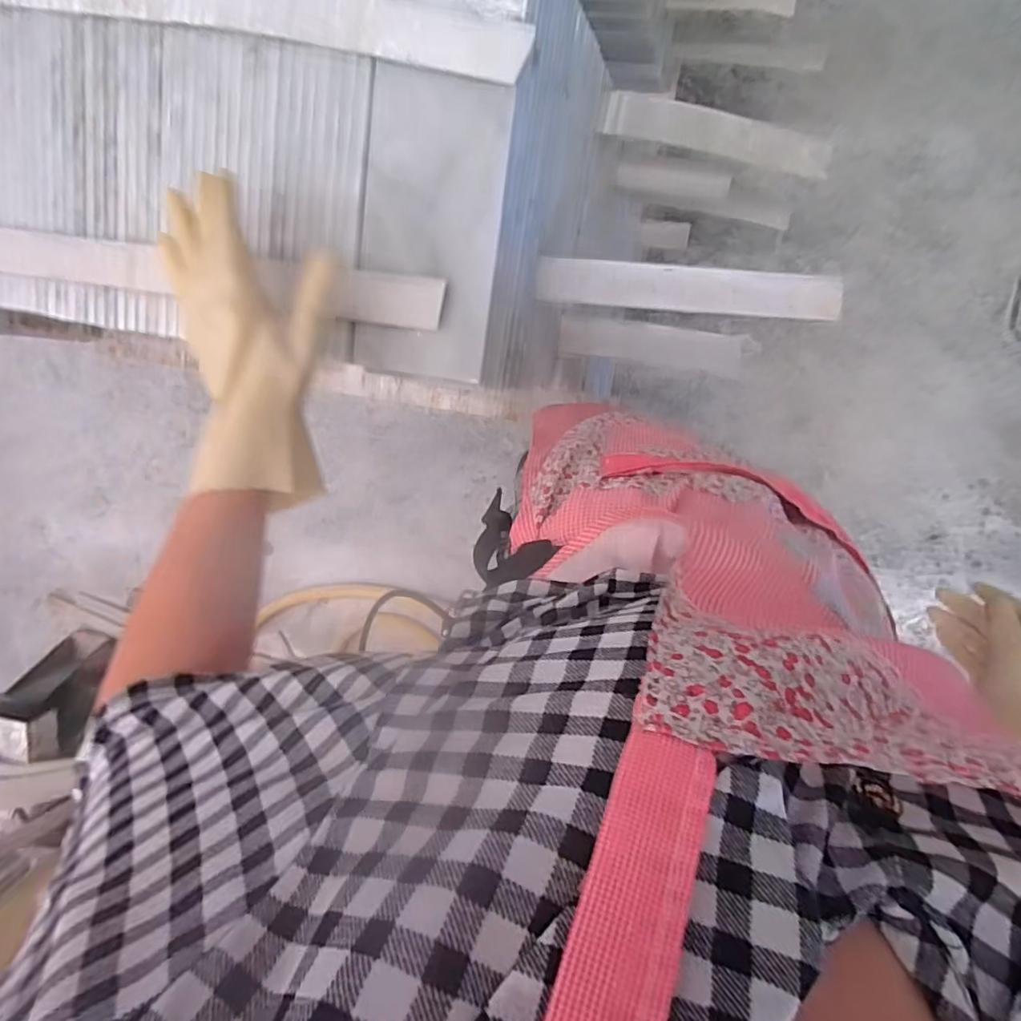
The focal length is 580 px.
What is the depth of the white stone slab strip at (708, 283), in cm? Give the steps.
Edge pixels: (538, 280), (843, 301)
Actual size ≈ 26.1 cm
Apparent size = √((843 − 538)² + (301 − 280)²) = 306 px
Depth = focal length × actual size / apparent size = 580 × 26.1 / 306 = 49.5 cm
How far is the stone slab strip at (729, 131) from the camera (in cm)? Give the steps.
Edge pixels: (604, 110), (829, 159)
Actual size ≈ 22.5 cm
Apparent size = √((829 − 604)² + (159 − 110)²) = 230 px
Depth = focal length × actual size / apparent size = 580 × 22.5 / 230 = 56.7 cm
